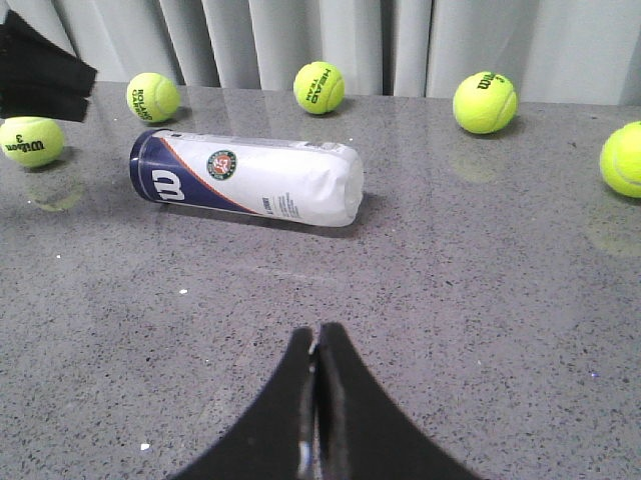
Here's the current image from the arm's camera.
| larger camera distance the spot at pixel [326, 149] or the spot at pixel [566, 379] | the spot at pixel [326, 149] |
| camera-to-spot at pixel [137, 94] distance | 26 inches |
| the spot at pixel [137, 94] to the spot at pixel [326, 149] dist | 14 inches |
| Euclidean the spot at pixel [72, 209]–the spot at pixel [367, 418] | 21 inches |
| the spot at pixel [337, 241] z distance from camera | 17 inches |
